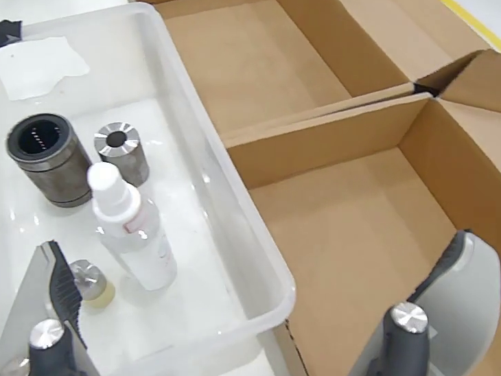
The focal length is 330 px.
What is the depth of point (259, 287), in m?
0.228
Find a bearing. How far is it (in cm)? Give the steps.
Position in the image: (44, 160)
Endpoints: (30, 180), (79, 140)
Apparent size = √((79 − 30)² + (180 − 140)²) = 63 px
Real size ≈ 5.0 cm
Depth = focal length × real size / apparent size = 330 × 5.0 / 63 = 26.2 cm
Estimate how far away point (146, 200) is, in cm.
19.0
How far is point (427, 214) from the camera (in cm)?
32.2
